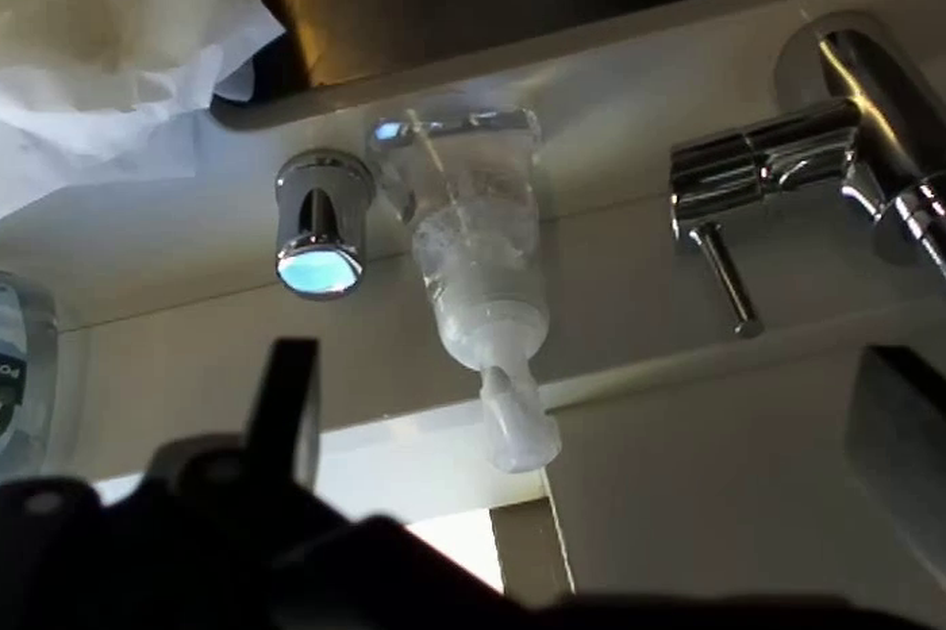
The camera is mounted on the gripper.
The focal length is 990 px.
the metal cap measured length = 0.073 meters
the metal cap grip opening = 0.038 meters
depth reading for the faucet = 0.403 meters
